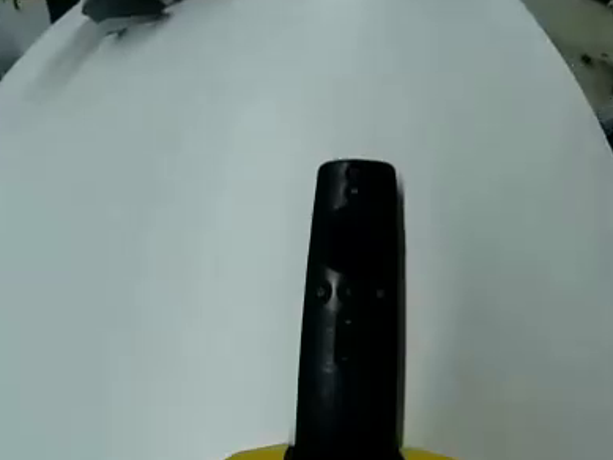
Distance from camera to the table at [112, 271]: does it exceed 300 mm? nope
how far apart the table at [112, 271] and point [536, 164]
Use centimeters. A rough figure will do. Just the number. 26
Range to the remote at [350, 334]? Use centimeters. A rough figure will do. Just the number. 12
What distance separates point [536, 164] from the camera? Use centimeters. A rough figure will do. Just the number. 16
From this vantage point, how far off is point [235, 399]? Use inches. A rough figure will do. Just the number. 5
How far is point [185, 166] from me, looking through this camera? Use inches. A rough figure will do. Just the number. 8
